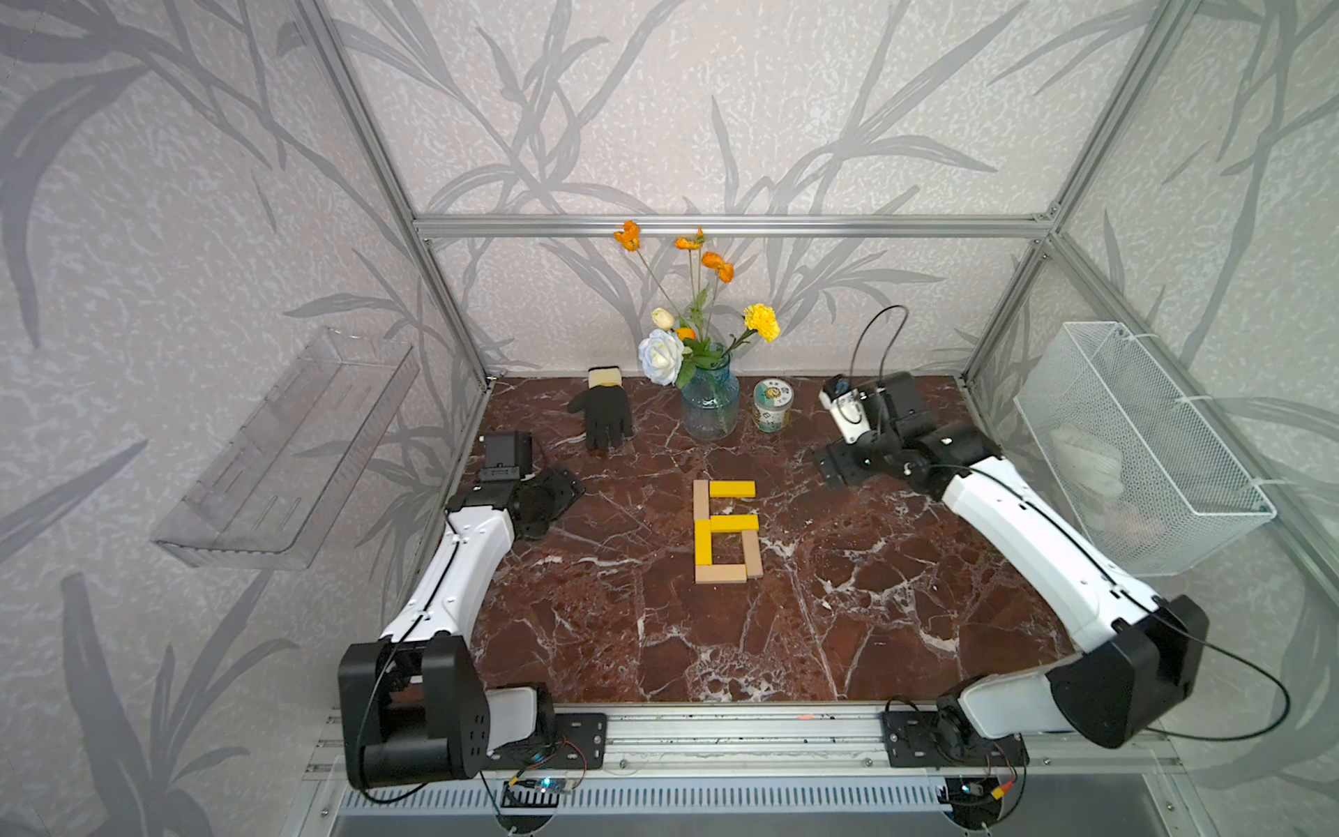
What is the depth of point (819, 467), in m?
0.725
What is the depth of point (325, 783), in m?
0.724
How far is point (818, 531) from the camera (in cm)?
97.4
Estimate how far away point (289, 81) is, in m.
0.702
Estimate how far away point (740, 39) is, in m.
0.760
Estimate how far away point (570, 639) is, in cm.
85.1
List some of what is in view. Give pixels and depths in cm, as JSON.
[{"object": "natural wooden block", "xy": [752, 559], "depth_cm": 92.5}, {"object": "yellow block near vase", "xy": [716, 489], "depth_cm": 102.2}, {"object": "yellow block", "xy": [704, 529], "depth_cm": 96.6}, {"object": "natural wooden block", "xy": [734, 574], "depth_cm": 91.2}, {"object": "yellow block", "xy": [721, 522], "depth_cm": 98.0}, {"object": "short natural wooden block", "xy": [700, 487], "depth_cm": 102.0}]
